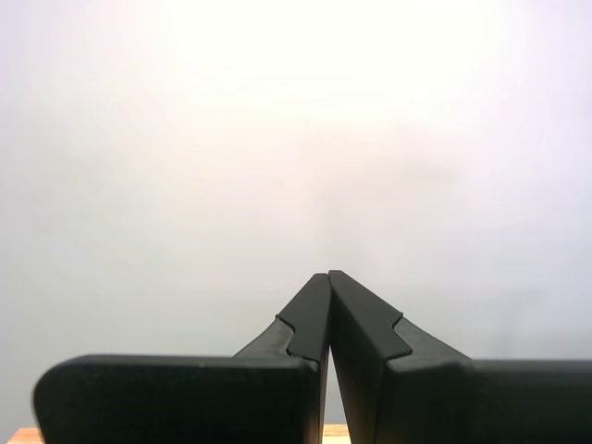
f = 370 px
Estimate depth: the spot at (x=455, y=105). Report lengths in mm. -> 866
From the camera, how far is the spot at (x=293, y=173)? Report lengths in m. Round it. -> 0.89
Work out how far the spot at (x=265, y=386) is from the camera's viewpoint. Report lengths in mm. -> 35
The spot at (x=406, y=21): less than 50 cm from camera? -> Nope
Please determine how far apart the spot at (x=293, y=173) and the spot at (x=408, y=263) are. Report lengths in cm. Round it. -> 38
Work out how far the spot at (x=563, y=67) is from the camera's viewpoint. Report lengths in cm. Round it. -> 85
